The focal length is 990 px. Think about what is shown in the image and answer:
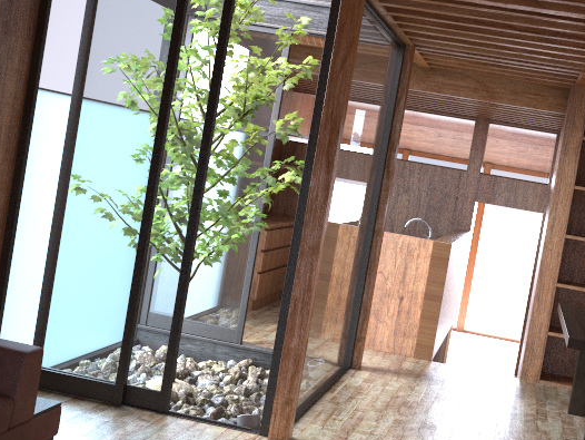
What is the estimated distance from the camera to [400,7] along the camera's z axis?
527 cm

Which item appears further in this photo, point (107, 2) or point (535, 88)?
point (535, 88)

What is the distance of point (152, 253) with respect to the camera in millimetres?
5136

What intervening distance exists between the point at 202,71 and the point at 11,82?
946 mm

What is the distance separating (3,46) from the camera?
4928 millimetres

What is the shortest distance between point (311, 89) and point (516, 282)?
12.5ft

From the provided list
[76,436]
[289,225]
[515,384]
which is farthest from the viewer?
[289,225]

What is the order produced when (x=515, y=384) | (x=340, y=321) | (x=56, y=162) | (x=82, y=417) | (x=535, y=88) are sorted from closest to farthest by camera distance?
(x=82, y=417) → (x=56, y=162) → (x=340, y=321) → (x=515, y=384) → (x=535, y=88)

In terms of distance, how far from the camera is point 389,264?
7.73 meters

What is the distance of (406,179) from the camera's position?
33.3ft

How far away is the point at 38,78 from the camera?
5.20m

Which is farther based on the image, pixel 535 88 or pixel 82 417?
pixel 535 88

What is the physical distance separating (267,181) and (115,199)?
3.66ft

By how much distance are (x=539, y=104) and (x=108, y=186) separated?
13.3ft

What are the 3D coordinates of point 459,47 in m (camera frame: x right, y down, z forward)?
(1.12, -1.16, 6.53)

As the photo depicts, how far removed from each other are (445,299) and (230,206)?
8.60 ft

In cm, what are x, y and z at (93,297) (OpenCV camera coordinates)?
(-101, 40, 517)

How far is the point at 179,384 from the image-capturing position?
6.17 meters

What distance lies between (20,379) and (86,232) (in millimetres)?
1295

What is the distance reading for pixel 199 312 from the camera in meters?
7.23

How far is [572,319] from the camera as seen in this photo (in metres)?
5.88

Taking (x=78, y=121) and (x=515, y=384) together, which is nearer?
(x=78, y=121)

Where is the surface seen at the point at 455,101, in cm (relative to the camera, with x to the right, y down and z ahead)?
(143, -103, 855)
